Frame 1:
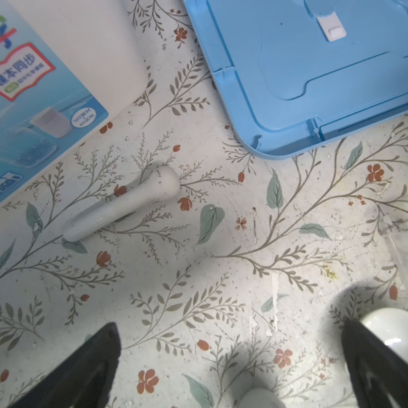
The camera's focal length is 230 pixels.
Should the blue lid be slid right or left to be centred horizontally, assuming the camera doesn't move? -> Left
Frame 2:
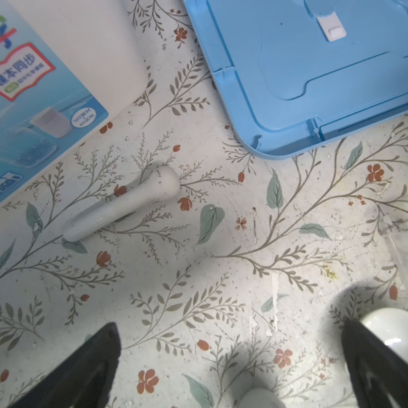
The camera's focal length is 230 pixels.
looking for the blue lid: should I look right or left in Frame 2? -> Right
